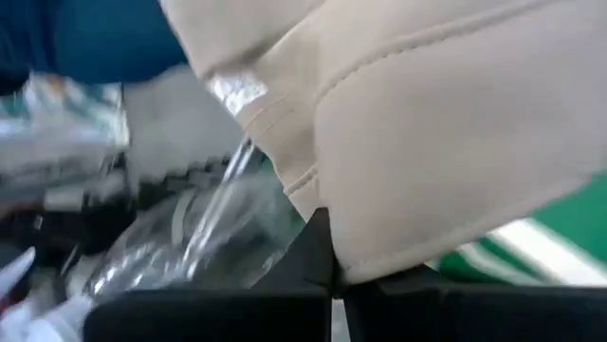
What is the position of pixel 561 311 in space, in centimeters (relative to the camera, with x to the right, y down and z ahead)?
(2.9, 1.5, 3.4)

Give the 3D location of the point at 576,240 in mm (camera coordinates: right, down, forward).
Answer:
(175, 44, 193)

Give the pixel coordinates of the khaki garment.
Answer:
(398, 180)

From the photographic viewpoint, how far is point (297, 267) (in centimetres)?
6.2

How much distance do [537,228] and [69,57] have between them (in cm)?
76.2

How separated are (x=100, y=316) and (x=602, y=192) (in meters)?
0.252

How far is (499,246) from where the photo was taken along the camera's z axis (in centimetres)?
21.5

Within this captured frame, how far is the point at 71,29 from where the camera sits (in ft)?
1.809

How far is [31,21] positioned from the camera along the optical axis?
1.826 ft

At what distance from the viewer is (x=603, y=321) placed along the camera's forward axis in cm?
3.4

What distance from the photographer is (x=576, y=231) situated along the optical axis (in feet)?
0.632

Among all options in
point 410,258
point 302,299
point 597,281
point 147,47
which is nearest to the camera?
point 302,299

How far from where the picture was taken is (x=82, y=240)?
15.61 inches

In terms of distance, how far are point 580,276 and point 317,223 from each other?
0.208 m

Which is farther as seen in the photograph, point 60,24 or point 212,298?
point 60,24

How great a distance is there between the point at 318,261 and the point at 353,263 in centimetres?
1.1

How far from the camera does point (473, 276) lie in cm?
22.6

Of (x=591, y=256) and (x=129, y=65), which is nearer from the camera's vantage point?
(x=591, y=256)
